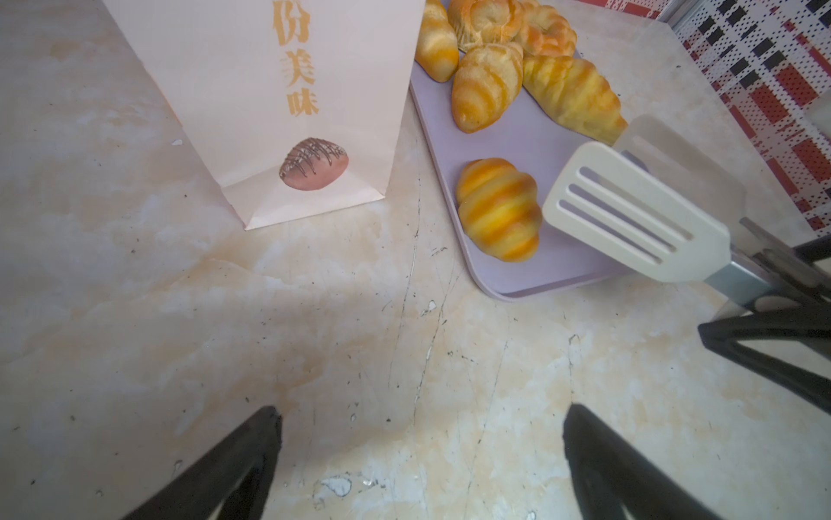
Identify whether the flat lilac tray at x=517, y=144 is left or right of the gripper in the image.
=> right
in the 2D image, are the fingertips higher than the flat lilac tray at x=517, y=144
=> No.
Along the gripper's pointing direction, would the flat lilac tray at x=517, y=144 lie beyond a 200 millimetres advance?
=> yes
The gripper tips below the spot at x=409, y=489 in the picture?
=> No.
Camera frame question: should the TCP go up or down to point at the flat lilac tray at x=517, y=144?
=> Shift up, then it points at the flat lilac tray at x=517, y=144.
